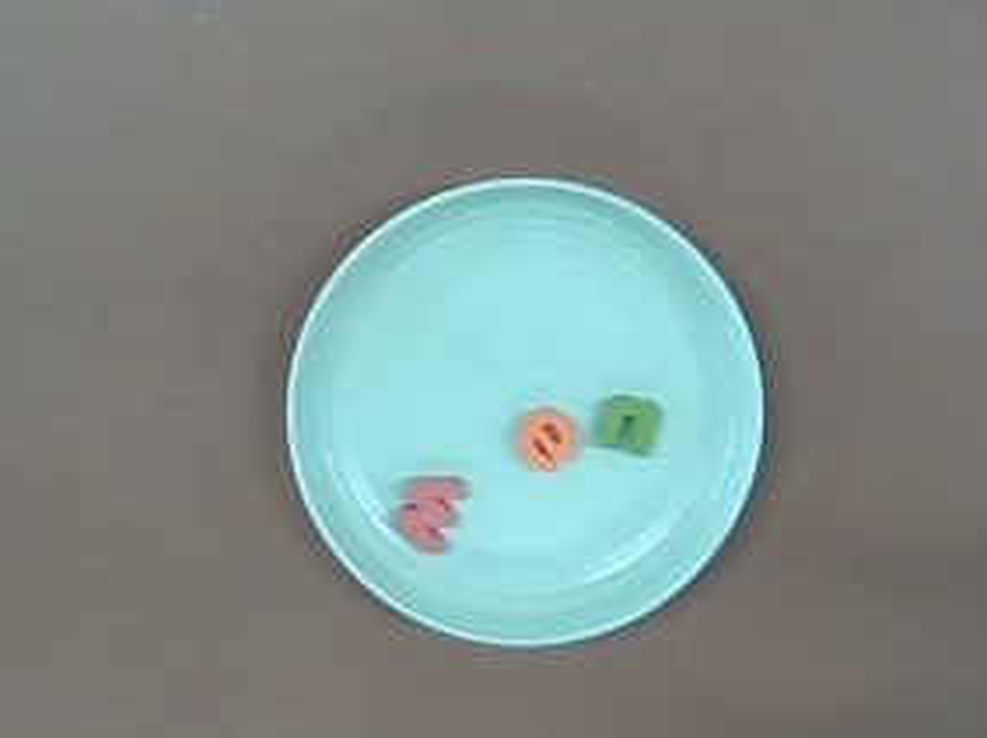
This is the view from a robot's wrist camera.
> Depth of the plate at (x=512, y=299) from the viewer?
Its depth is about 0.571 m.
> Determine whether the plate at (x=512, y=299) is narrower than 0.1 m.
nope
